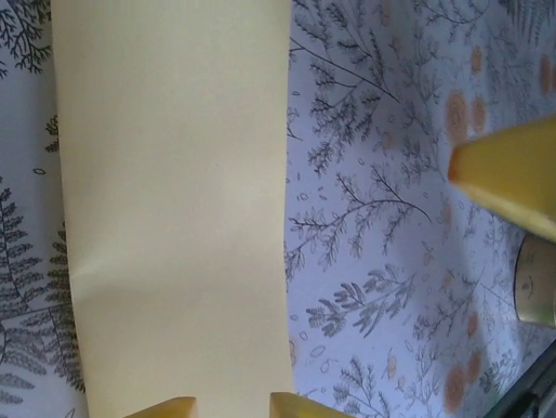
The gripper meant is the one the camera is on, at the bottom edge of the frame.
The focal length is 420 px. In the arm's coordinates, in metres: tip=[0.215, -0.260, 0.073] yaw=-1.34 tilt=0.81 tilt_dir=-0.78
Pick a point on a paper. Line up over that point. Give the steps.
Paper: pixel (173, 87)
Going straight down, the gripper lands at: (114, 359)
Offset right in the picture: about 0.022 m
Offset up in the picture: about 0.091 m
Picture right, in the arm's axes = (cos(yaw), sin(yaw)) = (cos(-1.34), sin(-1.34)) = (0.229, -0.973)
Picture up, in the arm's axes = (-sin(yaw), cos(yaw)) = (0.973, 0.229)
Move = offset right * picture right + offset up * picture up = 0.022 * (0.229, -0.973) + 0.091 * (0.973, 0.229) = (0.094, -0.001) m
Goal = tip + move = (0.215, -0.260) + (0.094, -0.001) = (0.309, -0.261) m
Length of the move = sqrt(0.094^2 + (-0.001)^2) = 0.094 m
Already lined up (within 0.02 m)? 0.094 >= 0.02, so no
